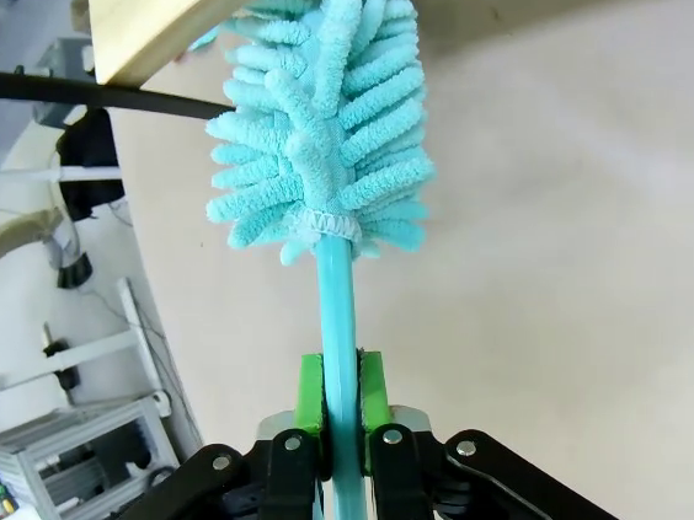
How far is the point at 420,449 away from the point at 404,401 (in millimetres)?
167

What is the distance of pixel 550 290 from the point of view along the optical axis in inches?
8.66

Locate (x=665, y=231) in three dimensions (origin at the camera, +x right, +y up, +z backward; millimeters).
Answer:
(163, 16, -189)

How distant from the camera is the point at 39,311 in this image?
7.242 ft

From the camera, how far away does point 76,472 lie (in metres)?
1.603

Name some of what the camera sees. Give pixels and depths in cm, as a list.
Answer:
- fluffy turquoise chenille duster (321, 119): 11.5 cm

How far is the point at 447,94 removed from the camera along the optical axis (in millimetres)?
230

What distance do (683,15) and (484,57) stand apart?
4.76 inches

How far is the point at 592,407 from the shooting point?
0.215 m

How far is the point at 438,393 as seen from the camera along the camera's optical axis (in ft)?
0.838

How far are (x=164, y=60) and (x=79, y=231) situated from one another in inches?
84.63

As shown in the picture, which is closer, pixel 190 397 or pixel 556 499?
pixel 556 499

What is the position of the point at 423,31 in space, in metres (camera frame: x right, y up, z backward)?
(0.044, 0.130, -0.230)

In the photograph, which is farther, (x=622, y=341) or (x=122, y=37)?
(x=622, y=341)

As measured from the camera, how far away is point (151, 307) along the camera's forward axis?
5.506 feet

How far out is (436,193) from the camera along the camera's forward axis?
24.1 cm

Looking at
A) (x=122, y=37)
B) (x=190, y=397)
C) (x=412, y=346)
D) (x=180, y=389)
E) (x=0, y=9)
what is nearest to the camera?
(x=122, y=37)

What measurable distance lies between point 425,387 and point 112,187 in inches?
61.29
